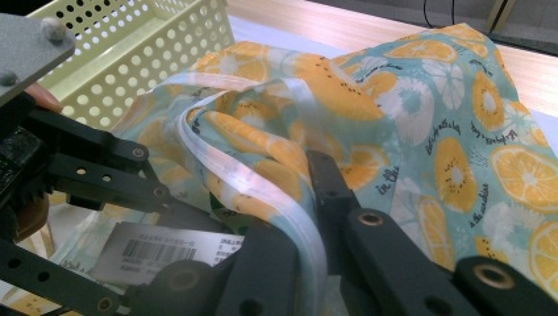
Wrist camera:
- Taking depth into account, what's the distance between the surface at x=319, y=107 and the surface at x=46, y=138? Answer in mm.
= 120
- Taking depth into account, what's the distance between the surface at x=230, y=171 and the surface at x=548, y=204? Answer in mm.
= 204
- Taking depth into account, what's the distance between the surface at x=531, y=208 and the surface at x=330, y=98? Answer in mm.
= 155
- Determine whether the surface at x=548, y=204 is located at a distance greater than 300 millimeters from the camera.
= No.
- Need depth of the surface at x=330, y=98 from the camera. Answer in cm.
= 12
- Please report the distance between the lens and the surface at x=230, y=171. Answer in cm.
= 8
